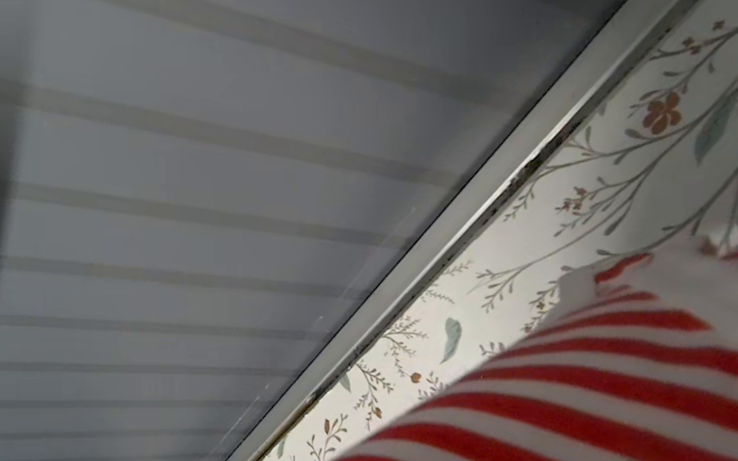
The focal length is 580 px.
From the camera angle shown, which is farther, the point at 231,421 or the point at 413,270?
the point at 231,421

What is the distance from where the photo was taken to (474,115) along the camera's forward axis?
37.8 cm

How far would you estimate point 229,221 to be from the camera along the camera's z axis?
358 millimetres

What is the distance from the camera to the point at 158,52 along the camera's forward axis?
0.26 m

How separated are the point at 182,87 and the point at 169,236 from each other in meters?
0.10

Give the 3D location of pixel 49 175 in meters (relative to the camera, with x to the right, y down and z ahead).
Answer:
(-0.167, -0.030, 0.280)

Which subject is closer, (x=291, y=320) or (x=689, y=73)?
(x=689, y=73)

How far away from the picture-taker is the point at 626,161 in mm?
326

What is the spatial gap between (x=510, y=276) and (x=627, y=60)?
0.362 ft

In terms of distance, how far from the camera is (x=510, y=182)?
0.38 m

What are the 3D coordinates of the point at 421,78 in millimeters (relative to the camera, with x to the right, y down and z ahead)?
(22, -73, 341)

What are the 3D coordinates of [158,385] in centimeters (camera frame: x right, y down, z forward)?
(-17.9, 12.4, 46.6)

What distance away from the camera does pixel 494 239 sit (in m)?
0.38

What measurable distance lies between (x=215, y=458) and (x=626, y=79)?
0.50 metres

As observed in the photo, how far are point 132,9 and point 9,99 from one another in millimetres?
70

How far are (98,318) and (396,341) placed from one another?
0.21 metres

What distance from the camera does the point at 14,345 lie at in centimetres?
35.9

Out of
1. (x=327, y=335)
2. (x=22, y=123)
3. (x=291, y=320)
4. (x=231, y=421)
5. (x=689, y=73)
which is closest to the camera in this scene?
(x=22, y=123)

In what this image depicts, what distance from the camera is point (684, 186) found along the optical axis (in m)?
0.31

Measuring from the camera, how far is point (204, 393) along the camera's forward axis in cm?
50.3

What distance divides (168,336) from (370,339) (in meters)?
0.15

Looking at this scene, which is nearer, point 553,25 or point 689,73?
point 689,73

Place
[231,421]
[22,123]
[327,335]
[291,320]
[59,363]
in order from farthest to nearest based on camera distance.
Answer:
[231,421] → [327,335] → [291,320] → [59,363] → [22,123]
